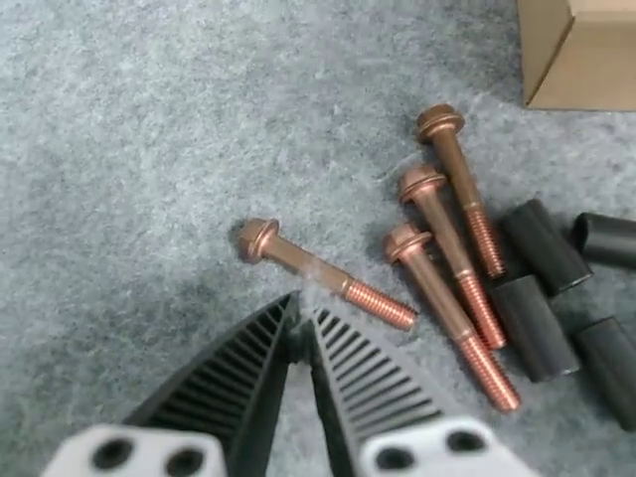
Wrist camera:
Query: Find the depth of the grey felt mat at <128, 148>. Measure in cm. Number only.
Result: 20.7
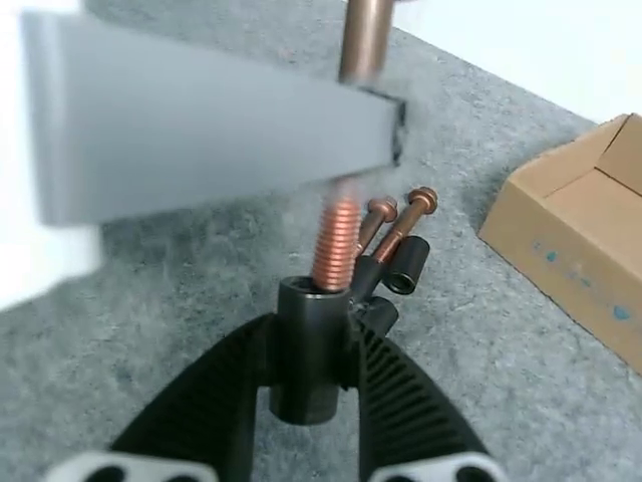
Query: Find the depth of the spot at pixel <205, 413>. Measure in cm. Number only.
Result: 8.7
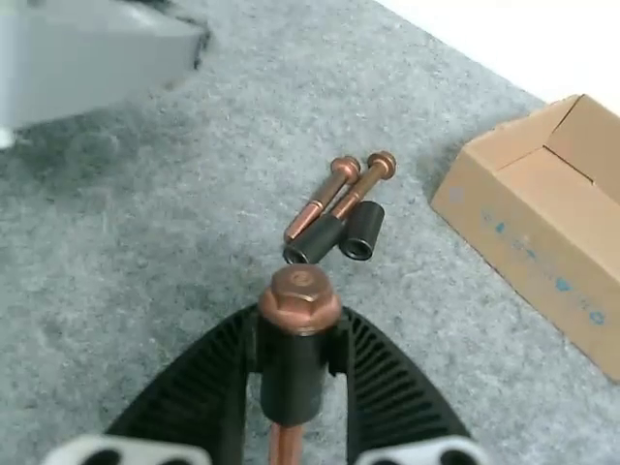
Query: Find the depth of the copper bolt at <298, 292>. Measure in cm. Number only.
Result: 10.1
